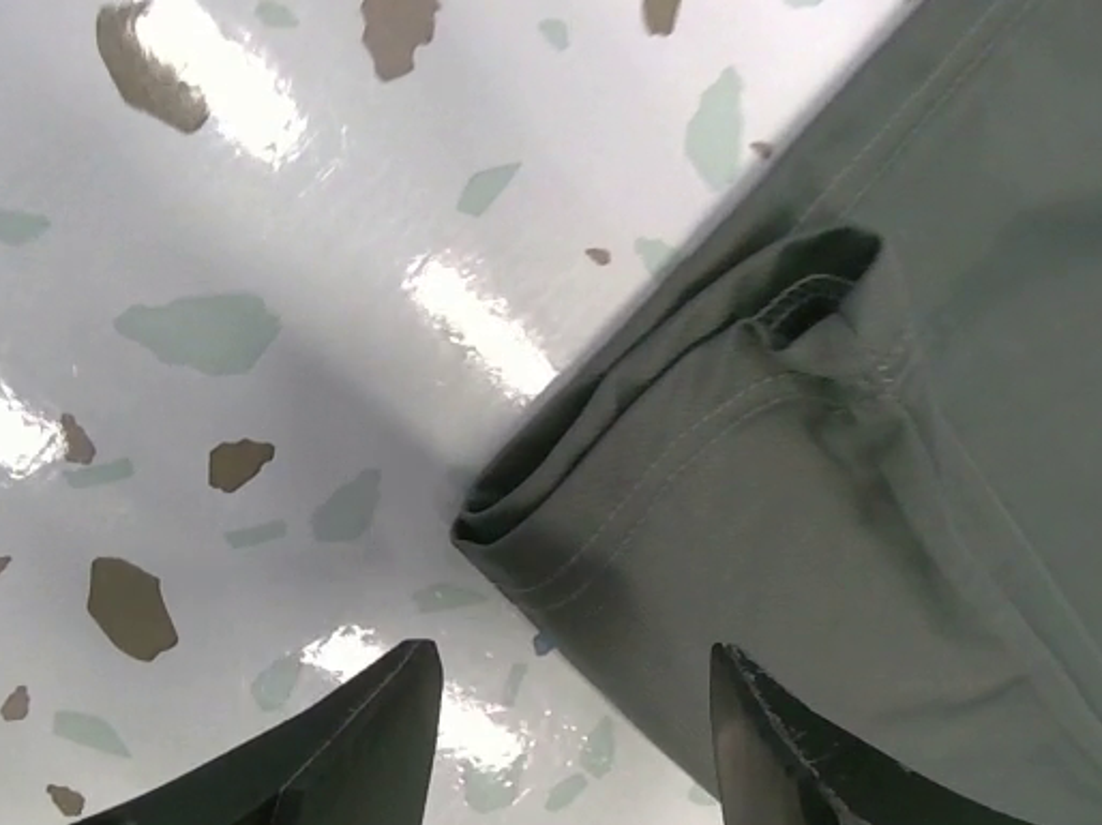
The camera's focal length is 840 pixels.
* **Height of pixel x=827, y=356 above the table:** 2.3 cm
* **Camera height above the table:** 16.2 cm
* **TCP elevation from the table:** 3.5 cm
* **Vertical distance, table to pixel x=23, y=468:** 0.0 cm
